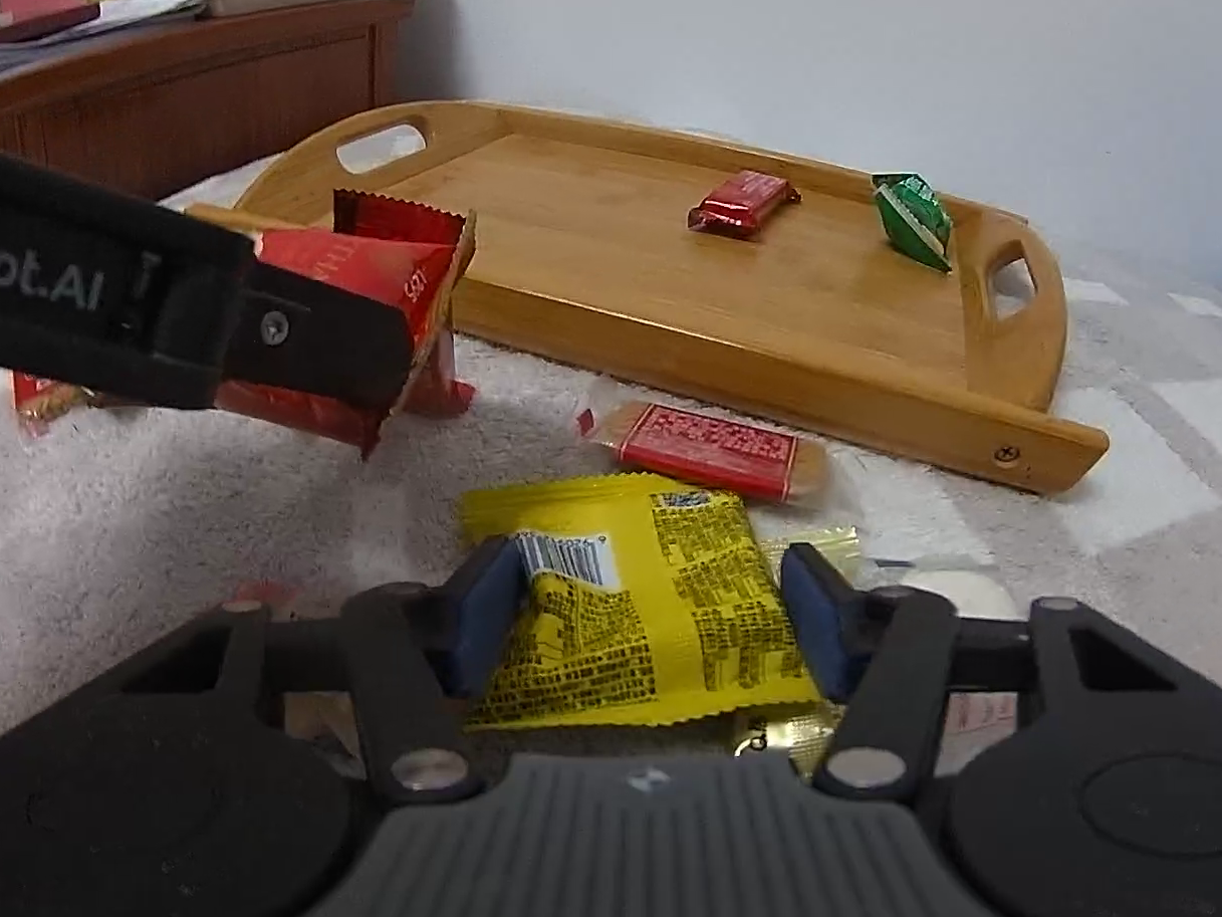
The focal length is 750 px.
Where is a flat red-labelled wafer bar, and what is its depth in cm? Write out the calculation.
Location: (711, 448)
Endpoints: (580, 420), (827, 480)
Size in pixels = √((827 − 580)² + (480 − 420)²) = 254 px
True size ≈ 7.8 cm
Distance from the camera = focal length × true size / size in pixels = 750 × 7.8 / 254 = 23.0 cm
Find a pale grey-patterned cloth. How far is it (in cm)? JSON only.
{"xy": [1163, 538], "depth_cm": 20.8}
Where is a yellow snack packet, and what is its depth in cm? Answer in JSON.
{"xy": [651, 599], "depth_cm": 13.3}
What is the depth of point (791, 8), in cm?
61.8
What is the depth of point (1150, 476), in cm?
23.8
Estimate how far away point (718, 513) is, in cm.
16.0
